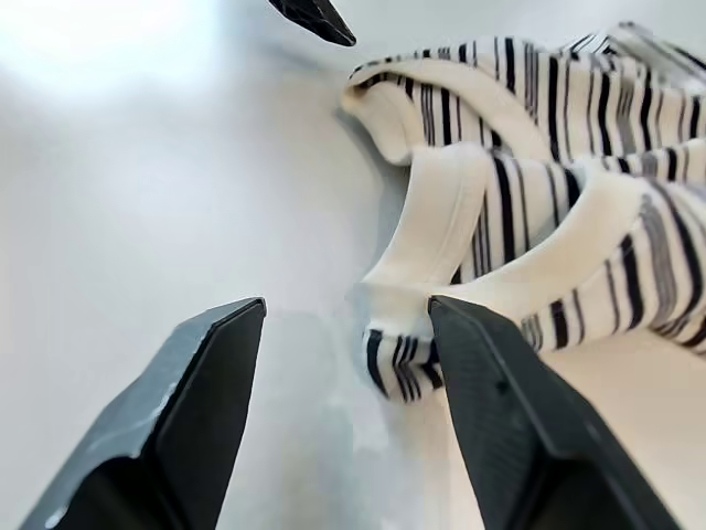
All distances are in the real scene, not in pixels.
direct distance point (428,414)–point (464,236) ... 0.07 m
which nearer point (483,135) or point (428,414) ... point (428,414)
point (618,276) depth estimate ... 0.12 m
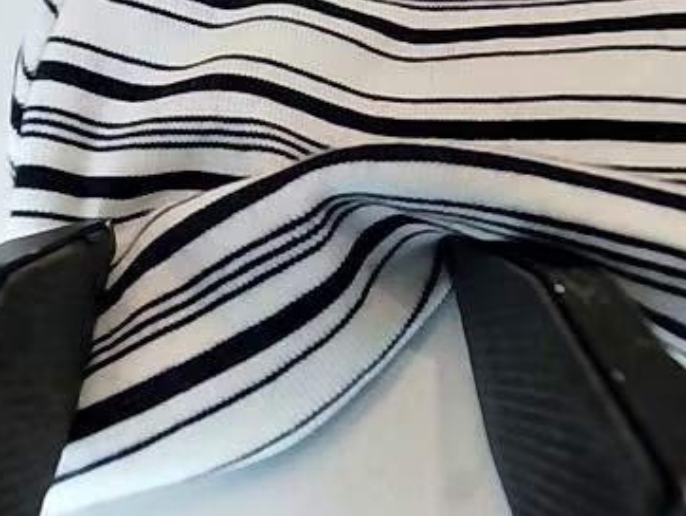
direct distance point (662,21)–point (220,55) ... 0.08 m
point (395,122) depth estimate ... 0.10 m
